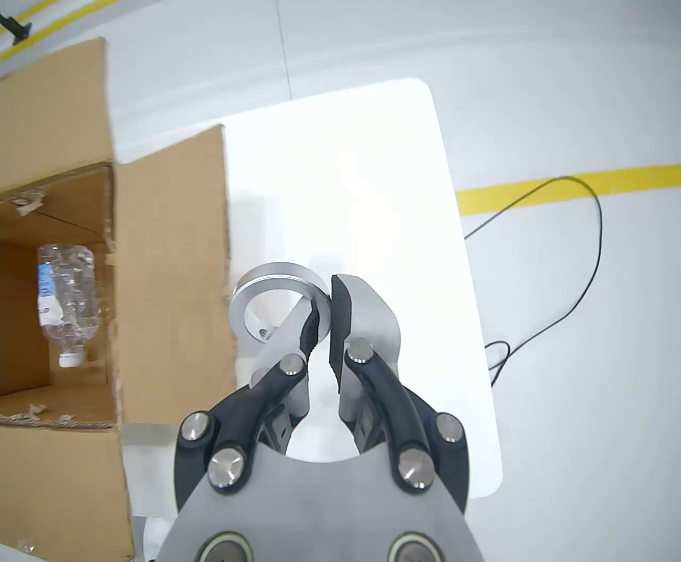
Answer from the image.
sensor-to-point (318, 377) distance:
34 centimeters
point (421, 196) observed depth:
36 centimeters
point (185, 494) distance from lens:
6 centimeters
